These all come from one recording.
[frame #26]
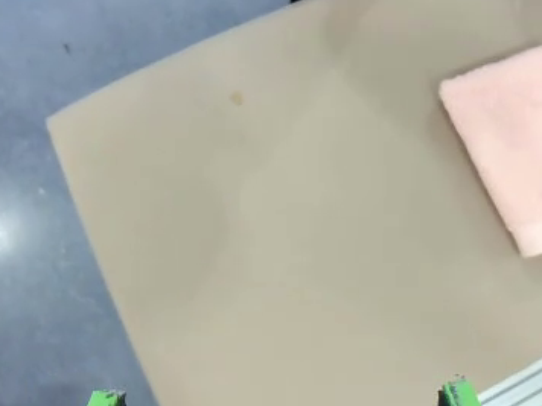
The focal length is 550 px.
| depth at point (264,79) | 74.5 cm. |
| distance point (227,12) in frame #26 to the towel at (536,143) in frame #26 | 130.6 cm. |
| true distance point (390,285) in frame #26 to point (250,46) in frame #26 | 37.8 cm. |
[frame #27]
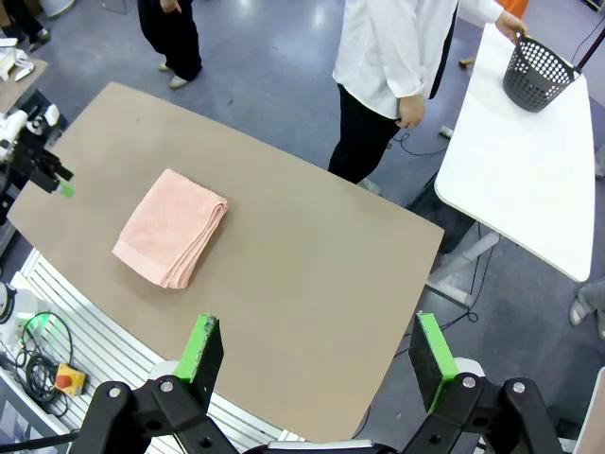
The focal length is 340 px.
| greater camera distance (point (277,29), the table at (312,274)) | Point (277,29). |
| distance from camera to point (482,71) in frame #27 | 107.9 cm. |
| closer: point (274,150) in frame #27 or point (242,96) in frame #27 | Point (274,150) in frame #27. |
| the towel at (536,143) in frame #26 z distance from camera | 65.9 cm. |
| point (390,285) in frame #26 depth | 68.7 cm. |
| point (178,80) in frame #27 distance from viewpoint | 207.7 cm. |
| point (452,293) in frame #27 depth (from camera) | 163.5 cm. |
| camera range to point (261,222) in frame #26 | 70.7 cm. |
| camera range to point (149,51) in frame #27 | 228.5 cm. |
